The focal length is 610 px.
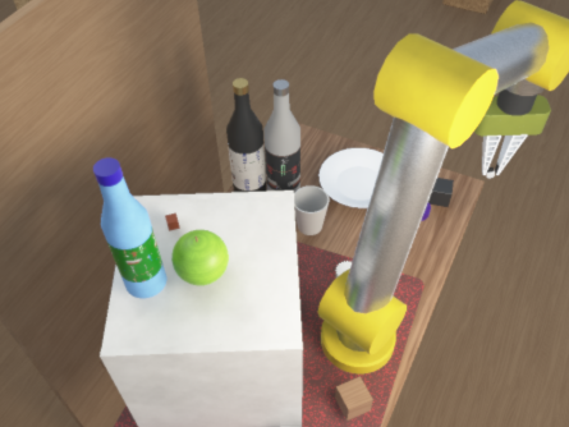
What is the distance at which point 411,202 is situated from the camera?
852 millimetres

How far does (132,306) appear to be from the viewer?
84.6cm

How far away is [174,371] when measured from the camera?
0.836 metres

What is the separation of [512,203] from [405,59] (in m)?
1.895

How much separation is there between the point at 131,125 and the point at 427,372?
1263mm

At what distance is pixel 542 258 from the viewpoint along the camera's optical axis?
2293mm

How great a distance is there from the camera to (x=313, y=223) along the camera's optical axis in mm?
1275

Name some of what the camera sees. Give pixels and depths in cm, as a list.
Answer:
- bottle (281, 143): 123.7 cm

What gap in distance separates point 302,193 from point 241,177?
0.139 meters

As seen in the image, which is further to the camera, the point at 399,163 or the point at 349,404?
the point at 349,404

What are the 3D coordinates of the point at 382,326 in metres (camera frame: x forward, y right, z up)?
(0.993, 0.162, -0.187)

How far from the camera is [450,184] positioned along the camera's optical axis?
4.413 feet

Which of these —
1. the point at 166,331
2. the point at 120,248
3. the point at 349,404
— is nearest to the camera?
the point at 120,248

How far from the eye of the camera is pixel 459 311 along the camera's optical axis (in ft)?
7.049

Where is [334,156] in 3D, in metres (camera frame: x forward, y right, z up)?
(1.440, 0.118, 0.134)

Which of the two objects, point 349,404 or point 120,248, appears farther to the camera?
point 349,404

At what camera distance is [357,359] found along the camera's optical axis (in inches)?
42.51

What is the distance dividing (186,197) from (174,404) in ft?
1.065
